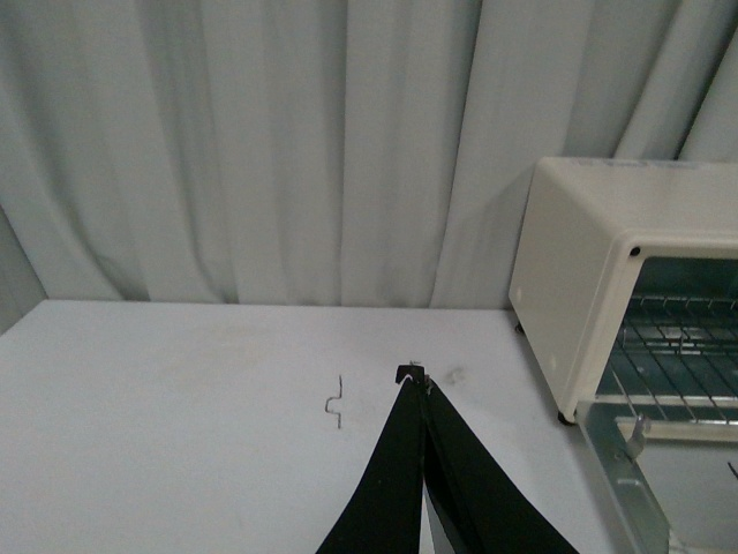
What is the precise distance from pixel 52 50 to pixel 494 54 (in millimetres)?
412

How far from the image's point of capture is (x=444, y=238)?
52.0 cm

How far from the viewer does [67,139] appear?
1.559 ft

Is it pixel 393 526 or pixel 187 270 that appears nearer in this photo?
pixel 393 526

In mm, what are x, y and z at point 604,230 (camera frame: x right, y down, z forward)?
(171, -39, 331)

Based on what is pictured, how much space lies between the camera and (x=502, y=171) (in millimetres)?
475

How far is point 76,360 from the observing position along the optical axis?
0.49 m

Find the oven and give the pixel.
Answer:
(577, 290)

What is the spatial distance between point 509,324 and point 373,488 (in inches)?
20.70

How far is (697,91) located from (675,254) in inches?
9.28

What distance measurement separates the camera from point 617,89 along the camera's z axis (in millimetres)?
446

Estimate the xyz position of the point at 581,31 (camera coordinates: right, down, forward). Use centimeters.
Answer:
(19.0, -22.5, 40.7)

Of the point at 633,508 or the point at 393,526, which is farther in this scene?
the point at 633,508

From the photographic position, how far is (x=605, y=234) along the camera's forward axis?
32.8 centimetres

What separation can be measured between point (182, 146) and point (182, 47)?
0.09 meters

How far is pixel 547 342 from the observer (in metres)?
0.43

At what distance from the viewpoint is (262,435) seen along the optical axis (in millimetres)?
413

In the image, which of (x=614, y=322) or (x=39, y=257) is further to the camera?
(x=39, y=257)
